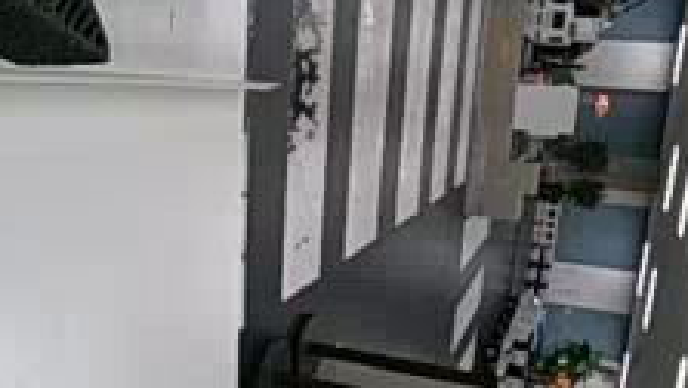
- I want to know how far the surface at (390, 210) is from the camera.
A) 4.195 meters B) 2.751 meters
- A) 4.195 meters
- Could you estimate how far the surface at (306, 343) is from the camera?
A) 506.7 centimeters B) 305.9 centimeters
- B) 305.9 centimeters
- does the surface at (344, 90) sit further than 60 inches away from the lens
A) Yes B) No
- A) Yes
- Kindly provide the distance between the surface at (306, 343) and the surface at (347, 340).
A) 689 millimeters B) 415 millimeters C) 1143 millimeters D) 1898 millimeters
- A) 689 millimeters
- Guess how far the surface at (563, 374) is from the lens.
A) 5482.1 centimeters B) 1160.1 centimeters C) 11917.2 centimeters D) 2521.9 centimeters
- B) 1160.1 centimeters
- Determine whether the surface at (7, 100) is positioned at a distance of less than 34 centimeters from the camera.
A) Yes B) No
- B) No
